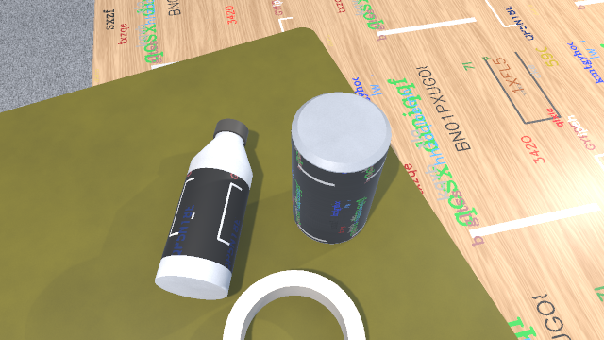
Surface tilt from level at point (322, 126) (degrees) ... 0
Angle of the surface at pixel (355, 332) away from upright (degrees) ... 90
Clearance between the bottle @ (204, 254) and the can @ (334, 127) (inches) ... 1.4
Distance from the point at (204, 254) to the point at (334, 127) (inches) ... 5.1
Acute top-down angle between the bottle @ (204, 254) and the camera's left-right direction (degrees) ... 83
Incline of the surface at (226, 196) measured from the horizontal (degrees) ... 35
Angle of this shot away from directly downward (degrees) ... 32
